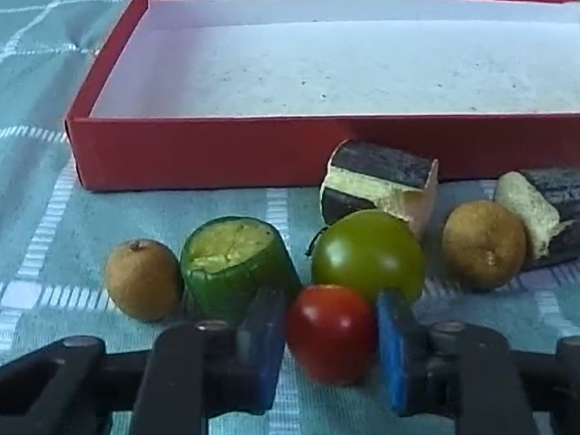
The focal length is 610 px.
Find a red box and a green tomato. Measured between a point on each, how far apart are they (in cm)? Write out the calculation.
Red box: at (218, 79), depth ≈ 32.2 cm
Green tomato: at (367, 252), depth ≈ 16.7 cm
Difference in the image plane ≈ 9.8 cm
Depth difference = 32.2 - 16.7 = 15.5 cm
Total distance = √(difference in the image plane² + depth difference²) = √(9.8² + 15.5²) = 18.3 cm
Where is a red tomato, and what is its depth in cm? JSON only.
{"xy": [331, 333], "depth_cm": 14.1}
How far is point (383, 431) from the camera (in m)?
0.15
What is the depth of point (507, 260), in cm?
18.9
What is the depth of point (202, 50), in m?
0.35
